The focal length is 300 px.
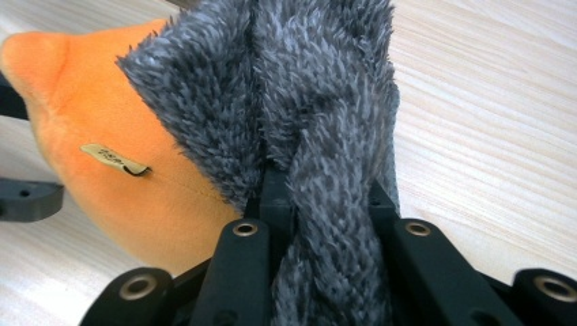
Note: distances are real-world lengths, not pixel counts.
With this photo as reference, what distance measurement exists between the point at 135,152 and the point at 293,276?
0.264 ft

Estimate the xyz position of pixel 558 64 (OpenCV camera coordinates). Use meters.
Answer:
(0.245, -0.089, 0.267)

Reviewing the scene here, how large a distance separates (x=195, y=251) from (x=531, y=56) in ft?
1.075

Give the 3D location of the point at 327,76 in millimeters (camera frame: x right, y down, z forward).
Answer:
(10, -23, 79)

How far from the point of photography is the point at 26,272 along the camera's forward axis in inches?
6.82

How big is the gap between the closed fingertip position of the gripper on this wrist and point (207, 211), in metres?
0.043

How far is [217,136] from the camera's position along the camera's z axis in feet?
0.271

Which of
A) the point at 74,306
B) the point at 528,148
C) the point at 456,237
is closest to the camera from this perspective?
the point at 74,306

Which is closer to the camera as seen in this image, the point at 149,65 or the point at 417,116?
the point at 149,65

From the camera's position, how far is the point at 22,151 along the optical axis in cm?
20.2

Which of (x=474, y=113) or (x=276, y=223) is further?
(x=474, y=113)

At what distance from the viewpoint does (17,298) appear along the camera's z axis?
0.551ft

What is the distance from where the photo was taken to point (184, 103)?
76 millimetres

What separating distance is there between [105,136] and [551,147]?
30.6 cm

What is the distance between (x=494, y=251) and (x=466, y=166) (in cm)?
6.2

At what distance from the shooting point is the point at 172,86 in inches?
2.89

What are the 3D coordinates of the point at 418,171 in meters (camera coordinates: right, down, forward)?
(0.095, 0.007, 0.216)

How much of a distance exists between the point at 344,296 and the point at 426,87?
227 mm

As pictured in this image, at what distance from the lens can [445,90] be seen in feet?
0.809

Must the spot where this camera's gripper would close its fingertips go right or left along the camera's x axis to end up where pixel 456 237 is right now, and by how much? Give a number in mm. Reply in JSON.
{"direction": "right", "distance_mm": 105}

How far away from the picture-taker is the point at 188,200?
0.383 feet

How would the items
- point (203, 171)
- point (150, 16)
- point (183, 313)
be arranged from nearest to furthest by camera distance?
point (183, 313) → point (203, 171) → point (150, 16)

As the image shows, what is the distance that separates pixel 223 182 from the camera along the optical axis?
0.296 ft

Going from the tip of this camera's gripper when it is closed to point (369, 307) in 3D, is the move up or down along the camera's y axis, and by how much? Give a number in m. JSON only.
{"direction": "down", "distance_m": 0.026}

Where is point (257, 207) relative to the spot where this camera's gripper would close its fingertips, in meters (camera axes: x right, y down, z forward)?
(-0.018, 0.006, -0.026)

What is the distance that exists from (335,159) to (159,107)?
0.047 meters
